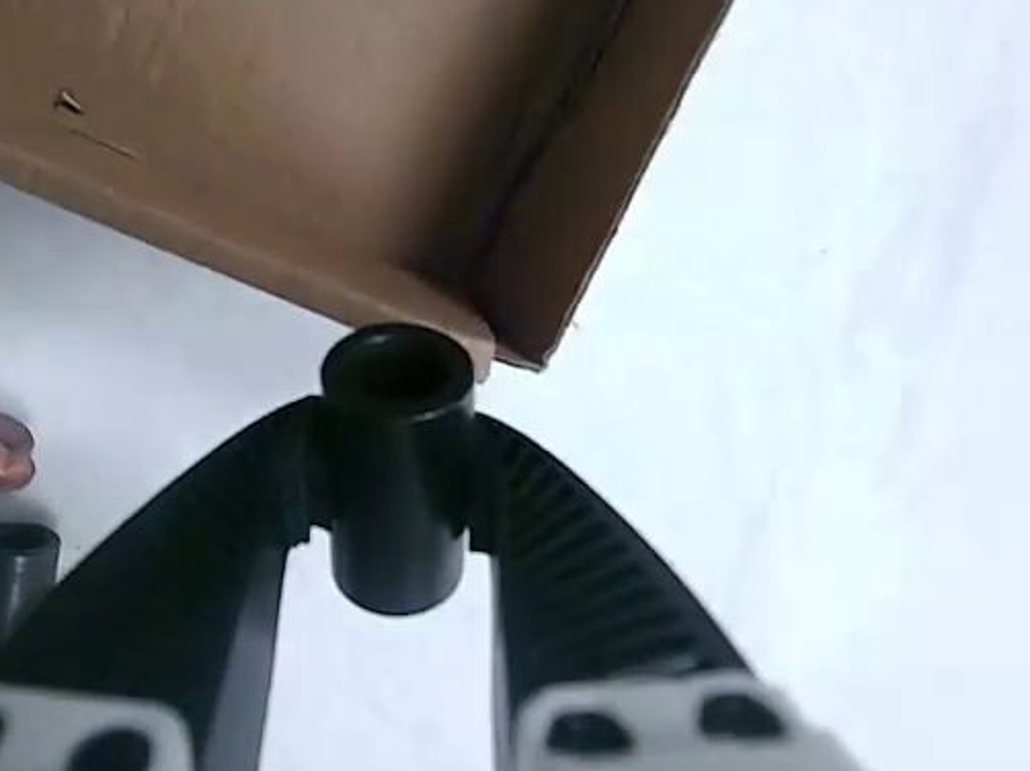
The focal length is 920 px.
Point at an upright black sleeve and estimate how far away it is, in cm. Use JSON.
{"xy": [397, 470], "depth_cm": 11.7}
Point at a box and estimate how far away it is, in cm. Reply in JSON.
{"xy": [263, 37], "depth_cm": 18.5}
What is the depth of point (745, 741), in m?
0.075
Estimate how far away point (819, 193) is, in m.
0.195
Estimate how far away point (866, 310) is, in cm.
19.9
